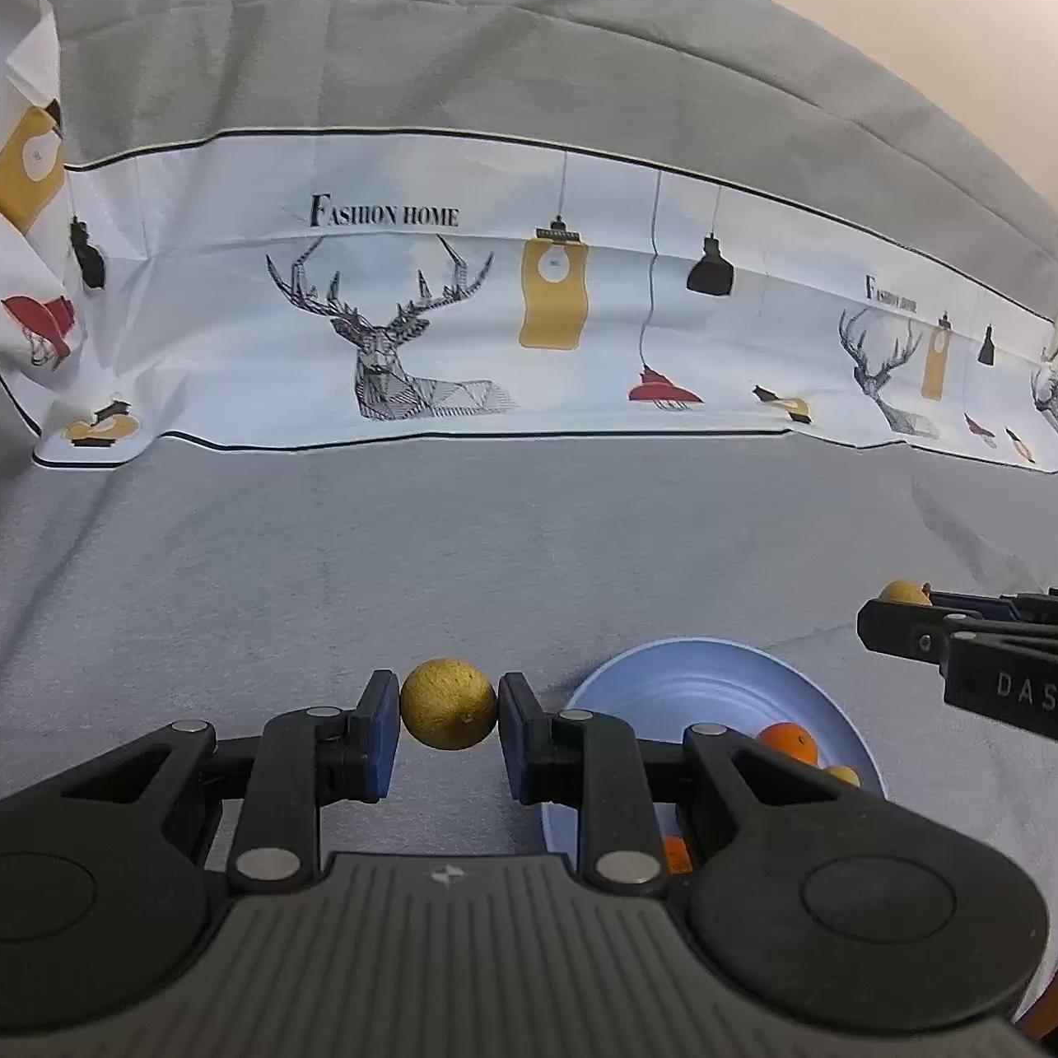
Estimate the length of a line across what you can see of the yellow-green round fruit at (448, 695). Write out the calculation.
Physical size ≈ 2.2 cm
Endpoints: (448, 659), (448, 749)
Size in the image = 749 - 659 = 90 px
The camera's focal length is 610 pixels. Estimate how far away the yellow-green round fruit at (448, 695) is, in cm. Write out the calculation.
Distance = focal length × physical size / size in the image = 610 × 2.2 / 90 = 14.9 cm
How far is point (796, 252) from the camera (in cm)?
53.4
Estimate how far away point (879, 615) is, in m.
0.18
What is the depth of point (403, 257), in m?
0.48
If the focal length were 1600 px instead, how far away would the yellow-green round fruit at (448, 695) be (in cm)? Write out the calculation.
Distance = focal length × physical size / size in the image = 1600 × 2.2 / 90 = 39.1 cm
